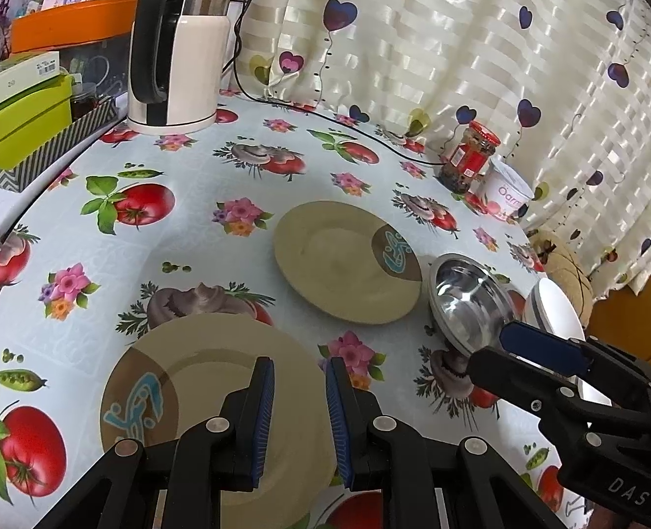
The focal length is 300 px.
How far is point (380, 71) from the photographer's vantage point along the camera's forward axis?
18.38 inches

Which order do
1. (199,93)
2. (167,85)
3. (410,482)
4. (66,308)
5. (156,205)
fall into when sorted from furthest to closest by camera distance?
(199,93) → (167,85) → (156,205) → (66,308) → (410,482)

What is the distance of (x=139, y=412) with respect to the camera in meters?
0.138

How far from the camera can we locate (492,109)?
1.648 ft

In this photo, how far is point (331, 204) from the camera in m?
0.323

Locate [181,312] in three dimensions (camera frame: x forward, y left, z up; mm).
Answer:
(208, 108, -35)

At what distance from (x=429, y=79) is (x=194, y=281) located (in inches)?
22.05

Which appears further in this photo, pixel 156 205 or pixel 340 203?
pixel 340 203

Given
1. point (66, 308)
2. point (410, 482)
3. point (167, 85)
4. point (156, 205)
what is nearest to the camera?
point (410, 482)

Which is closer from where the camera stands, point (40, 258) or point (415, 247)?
point (40, 258)

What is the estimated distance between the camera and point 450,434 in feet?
0.702

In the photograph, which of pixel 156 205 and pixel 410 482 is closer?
pixel 410 482

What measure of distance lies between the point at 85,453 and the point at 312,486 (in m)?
0.151

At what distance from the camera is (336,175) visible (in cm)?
40.1

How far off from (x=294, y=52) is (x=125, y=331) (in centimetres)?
56.0

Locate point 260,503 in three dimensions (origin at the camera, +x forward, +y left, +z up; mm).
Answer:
(137, 36, -143)

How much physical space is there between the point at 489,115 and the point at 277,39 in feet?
1.434

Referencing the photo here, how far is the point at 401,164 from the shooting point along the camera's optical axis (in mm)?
512

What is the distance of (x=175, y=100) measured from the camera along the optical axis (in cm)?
32.4

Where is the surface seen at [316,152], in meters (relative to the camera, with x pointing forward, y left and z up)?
(0.431, 0.010, 0.168)

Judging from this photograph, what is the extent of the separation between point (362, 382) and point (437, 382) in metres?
0.077

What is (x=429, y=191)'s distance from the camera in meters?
0.477

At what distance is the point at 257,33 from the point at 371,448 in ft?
1.865
